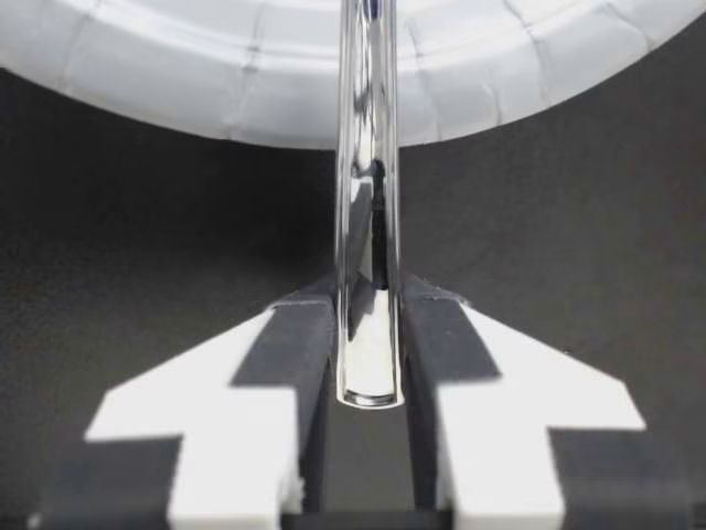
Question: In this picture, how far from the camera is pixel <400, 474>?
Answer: Roughly 20.6 centimeters from the viewpoint.

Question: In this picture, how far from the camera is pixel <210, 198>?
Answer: Roughly 15.8 centimeters from the viewpoint.

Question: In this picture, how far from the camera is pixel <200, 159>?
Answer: Roughly 15.4 centimeters from the viewpoint.

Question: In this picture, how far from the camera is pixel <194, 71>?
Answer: Roughly 13.4 centimeters from the viewpoint.

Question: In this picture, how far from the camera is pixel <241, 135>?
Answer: Roughly 13.9 centimeters from the viewpoint.

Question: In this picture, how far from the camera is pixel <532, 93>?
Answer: Roughly 15.8 centimeters from the viewpoint.

